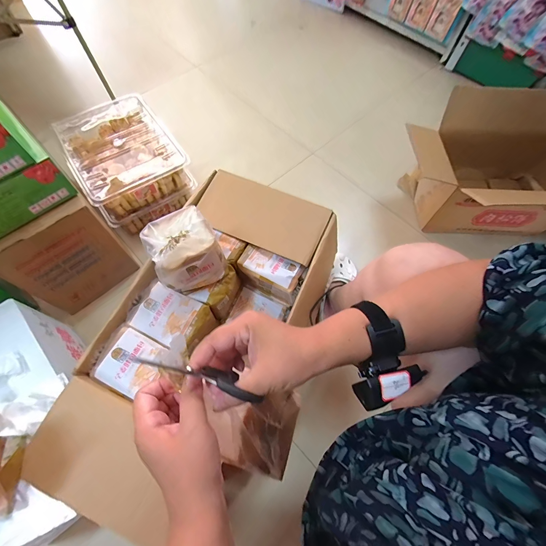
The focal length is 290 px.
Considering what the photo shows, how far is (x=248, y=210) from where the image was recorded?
0.781 meters

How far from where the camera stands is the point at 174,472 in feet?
0.782

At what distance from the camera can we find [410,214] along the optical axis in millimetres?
1038

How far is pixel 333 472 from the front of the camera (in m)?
0.407

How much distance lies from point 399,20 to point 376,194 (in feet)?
3.105

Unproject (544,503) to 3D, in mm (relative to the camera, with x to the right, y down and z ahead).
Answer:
(167, 142, 176)

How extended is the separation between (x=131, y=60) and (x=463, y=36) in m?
1.592

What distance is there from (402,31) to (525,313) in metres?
1.718

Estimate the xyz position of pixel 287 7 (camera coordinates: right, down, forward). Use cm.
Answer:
(7.5, -136.5, 147.5)

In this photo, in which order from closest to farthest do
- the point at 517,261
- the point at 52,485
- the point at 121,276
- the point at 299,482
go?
the point at 517,261 < the point at 52,485 < the point at 299,482 < the point at 121,276

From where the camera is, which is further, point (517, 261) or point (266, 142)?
point (266, 142)

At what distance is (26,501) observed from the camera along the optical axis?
0.505 metres

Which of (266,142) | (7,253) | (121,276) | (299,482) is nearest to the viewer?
(7,253)

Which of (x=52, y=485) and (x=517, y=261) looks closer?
(x=517, y=261)

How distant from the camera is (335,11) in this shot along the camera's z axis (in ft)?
5.015

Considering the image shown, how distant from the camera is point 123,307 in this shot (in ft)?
2.185

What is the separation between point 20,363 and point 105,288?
31.2cm

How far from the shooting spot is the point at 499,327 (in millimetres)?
278

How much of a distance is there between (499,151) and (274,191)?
897 mm

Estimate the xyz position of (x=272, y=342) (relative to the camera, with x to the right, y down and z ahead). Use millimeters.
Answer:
(-1, 64, 262)

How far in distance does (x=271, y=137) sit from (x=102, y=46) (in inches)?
46.95

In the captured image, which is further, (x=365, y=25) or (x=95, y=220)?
(x=365, y=25)

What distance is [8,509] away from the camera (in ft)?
1.600
